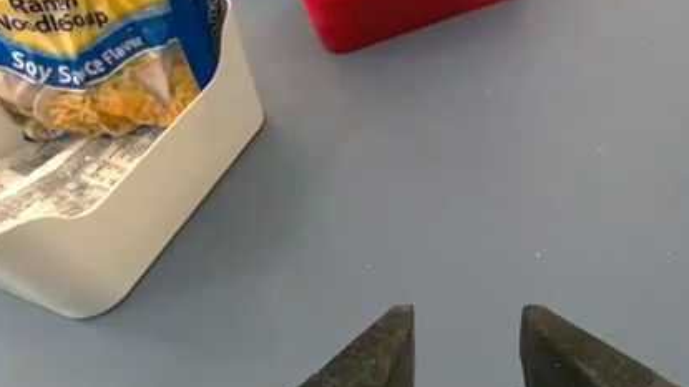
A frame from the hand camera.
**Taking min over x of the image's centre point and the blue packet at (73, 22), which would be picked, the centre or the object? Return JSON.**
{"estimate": "the object"}

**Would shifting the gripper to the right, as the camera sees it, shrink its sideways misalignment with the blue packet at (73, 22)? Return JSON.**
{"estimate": "no"}

